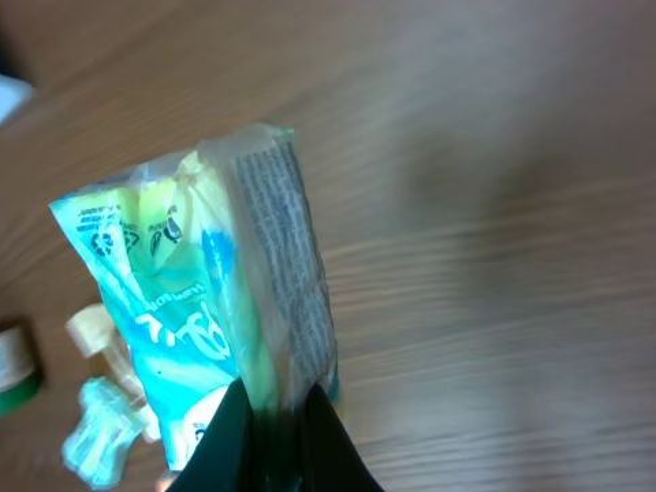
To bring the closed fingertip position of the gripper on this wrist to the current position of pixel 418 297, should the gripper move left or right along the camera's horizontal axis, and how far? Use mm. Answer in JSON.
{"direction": "right", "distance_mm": 74}

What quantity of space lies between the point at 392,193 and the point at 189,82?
0.181 metres

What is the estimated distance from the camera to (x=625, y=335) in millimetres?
298

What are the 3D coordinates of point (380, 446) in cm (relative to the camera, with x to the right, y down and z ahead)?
(4.3, 16.6, 37.3)

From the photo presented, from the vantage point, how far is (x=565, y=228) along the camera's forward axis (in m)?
0.292

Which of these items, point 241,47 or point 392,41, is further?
point 241,47

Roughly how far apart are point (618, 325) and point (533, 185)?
10.5 cm

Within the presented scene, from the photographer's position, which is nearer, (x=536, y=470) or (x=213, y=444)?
(x=213, y=444)

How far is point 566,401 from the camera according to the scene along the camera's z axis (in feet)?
1.046

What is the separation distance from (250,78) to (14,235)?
0.322 metres

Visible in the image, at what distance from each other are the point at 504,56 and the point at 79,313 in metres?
0.424

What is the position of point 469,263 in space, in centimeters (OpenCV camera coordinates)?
(9.6, 1.2, 31.4)

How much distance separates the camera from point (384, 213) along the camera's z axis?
12.70 inches

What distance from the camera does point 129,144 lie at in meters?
0.371

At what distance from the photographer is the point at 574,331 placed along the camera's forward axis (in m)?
0.306

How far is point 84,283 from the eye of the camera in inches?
16.89

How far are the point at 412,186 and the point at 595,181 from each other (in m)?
0.108

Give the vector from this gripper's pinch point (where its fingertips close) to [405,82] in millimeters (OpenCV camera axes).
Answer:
(59, -142, 202)

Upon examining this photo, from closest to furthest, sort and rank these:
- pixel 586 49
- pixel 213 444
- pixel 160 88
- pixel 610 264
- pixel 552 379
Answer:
pixel 213 444, pixel 586 49, pixel 610 264, pixel 552 379, pixel 160 88

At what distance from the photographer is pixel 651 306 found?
28.9 centimetres

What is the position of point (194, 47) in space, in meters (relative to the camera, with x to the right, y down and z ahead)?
(-0.103, -0.153, 0.332)

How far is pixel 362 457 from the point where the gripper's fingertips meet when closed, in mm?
323

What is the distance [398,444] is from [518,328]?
0.139m

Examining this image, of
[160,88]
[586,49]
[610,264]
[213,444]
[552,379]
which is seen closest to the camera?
[213,444]

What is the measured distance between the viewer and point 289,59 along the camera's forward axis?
12.36 inches

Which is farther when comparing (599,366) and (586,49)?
(599,366)

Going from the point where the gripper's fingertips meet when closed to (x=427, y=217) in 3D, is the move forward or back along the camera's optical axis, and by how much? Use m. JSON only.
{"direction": "forward", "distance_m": 0.220}
